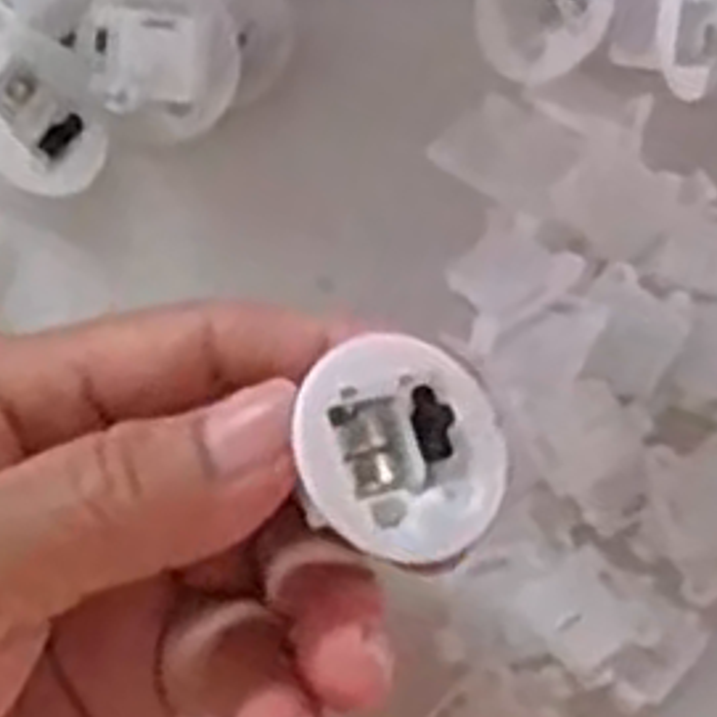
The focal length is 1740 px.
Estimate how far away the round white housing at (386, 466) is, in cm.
25.2
